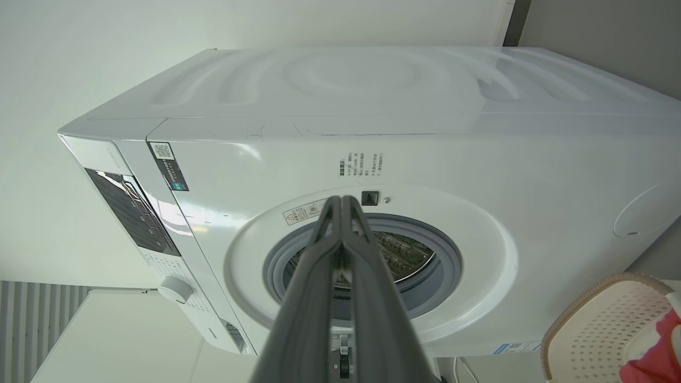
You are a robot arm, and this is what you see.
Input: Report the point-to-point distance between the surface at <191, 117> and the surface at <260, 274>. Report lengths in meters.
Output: about 0.279 m
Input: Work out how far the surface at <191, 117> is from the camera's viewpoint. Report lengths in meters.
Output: about 0.309 m
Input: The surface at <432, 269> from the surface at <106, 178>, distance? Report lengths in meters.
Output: about 0.564 m
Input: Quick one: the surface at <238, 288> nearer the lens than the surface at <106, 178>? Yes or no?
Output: no
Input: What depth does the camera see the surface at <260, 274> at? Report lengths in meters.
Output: about 0.457 m
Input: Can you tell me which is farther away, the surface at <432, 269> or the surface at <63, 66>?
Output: the surface at <63, 66>
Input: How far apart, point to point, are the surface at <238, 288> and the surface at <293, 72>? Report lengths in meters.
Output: about 0.407 m
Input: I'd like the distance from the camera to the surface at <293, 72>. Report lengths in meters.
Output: about 0.471 m
